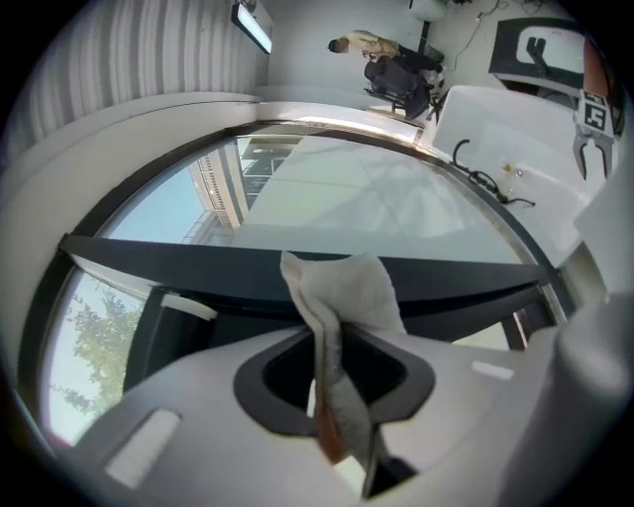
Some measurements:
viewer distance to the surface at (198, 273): 13.0 cm.
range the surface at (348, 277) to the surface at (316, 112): 227.0 cm.
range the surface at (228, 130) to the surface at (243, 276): 193.2 cm.
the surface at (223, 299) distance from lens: 12.2 cm.
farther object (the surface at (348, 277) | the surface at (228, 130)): The surface at (228, 130).
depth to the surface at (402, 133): 135.2 cm.
